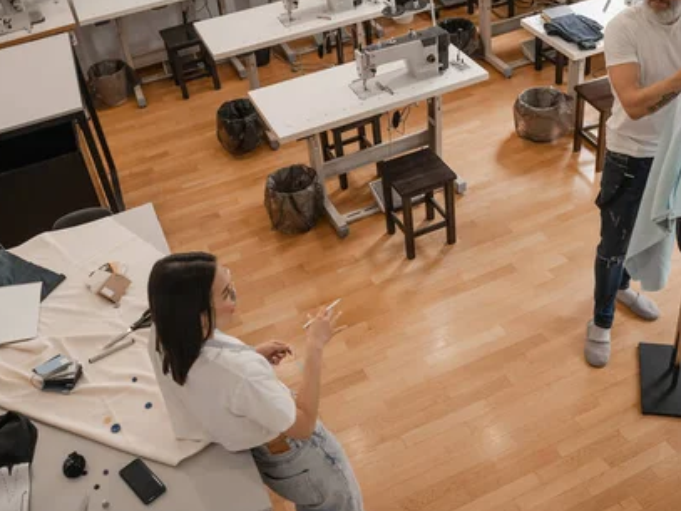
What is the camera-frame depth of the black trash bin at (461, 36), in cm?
553.5
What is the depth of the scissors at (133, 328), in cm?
237.3
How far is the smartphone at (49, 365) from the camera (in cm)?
223.8
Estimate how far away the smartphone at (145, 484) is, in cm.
192.6
